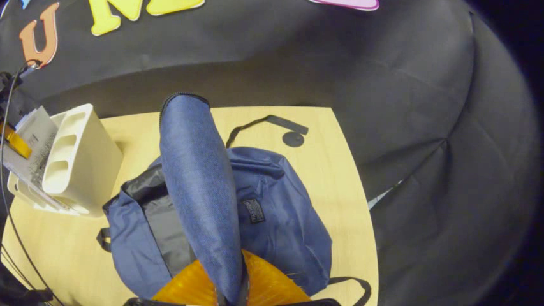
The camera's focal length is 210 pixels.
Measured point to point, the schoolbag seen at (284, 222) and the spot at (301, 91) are 0.414m apart.
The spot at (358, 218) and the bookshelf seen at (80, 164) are 0.590m apart.
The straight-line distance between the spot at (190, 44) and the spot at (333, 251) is 0.593m.
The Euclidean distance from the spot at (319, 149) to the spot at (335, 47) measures 0.296m.
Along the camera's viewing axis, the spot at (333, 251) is 0.347m out.
